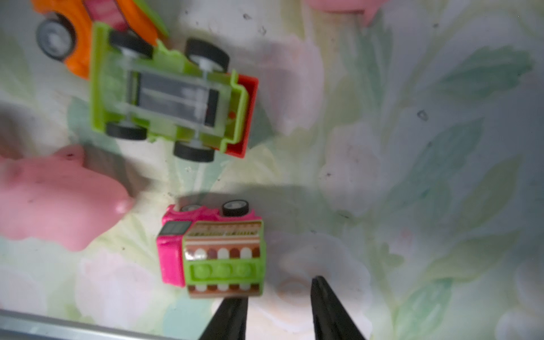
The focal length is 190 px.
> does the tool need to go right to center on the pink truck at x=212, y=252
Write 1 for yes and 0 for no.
0
